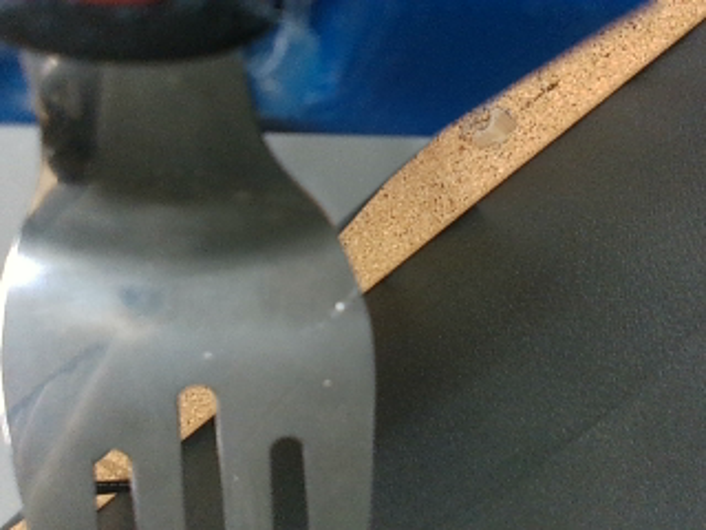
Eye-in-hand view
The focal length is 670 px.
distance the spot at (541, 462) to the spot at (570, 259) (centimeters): 11.3
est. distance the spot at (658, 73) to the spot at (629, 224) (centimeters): 12.4
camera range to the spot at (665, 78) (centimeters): 39.2
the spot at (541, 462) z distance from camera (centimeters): 26.5
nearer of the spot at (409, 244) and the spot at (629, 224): spot at (629, 224)
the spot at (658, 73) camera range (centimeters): 40.0
